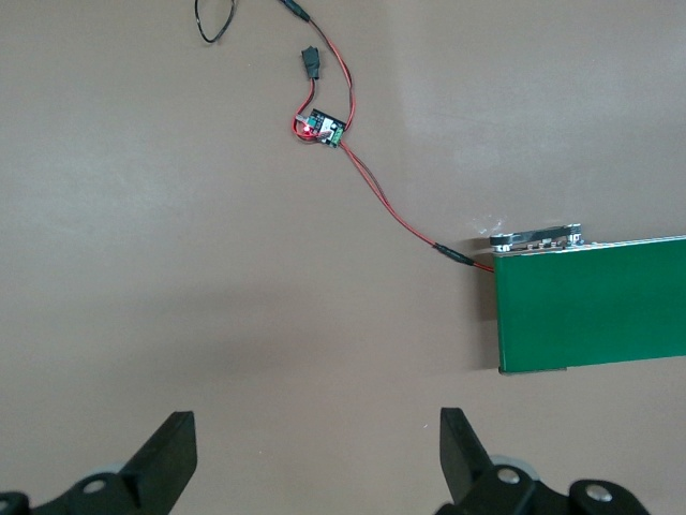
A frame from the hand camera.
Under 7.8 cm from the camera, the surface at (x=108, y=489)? nope
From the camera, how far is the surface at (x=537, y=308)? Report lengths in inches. approximately 20.1 in
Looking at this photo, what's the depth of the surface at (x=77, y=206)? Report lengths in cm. approximately 58.1 cm
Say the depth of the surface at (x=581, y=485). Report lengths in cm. approximately 9.8 cm
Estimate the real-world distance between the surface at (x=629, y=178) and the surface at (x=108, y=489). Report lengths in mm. approximately 651 mm
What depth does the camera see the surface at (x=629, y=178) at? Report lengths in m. approximately 0.552 m
